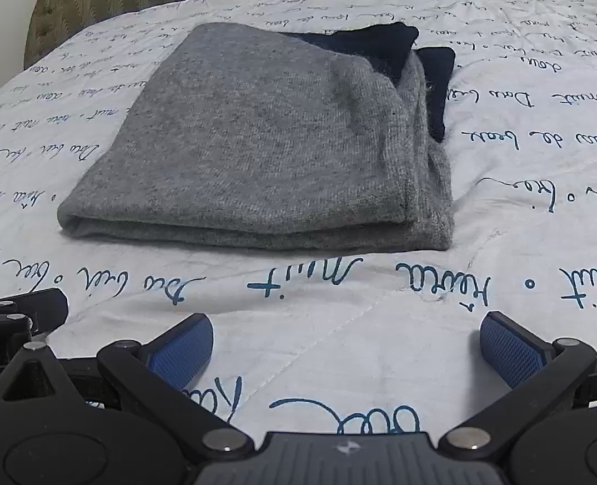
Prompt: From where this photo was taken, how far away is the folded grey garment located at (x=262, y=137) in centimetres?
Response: ~23.4 centimetres

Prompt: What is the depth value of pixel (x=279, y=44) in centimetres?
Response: ~31.1 centimetres

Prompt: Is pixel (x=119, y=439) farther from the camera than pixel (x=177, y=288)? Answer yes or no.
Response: no

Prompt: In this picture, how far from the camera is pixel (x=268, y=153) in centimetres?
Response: ~22.5 centimetres

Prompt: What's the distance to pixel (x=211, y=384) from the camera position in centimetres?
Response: ~14.3 centimetres

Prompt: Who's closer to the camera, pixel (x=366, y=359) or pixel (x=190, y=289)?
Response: pixel (x=366, y=359)

